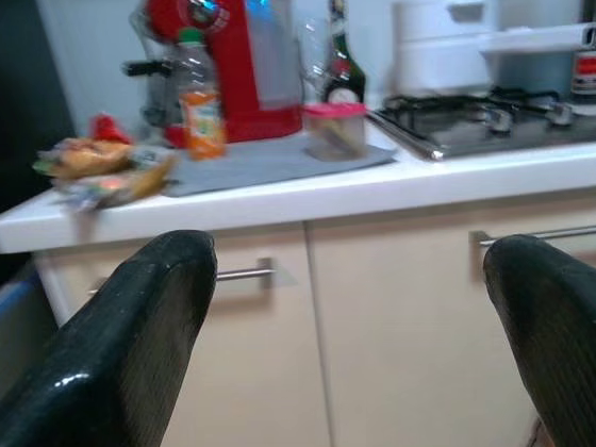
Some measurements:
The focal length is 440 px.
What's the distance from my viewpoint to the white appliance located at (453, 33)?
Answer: around 703 mm
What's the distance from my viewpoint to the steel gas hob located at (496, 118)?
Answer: around 532 mm
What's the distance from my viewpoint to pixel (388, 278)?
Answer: around 502 mm
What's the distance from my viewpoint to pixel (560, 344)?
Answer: around 71 mm
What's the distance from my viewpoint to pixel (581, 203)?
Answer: around 476 mm
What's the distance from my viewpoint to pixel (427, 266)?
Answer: around 498 mm
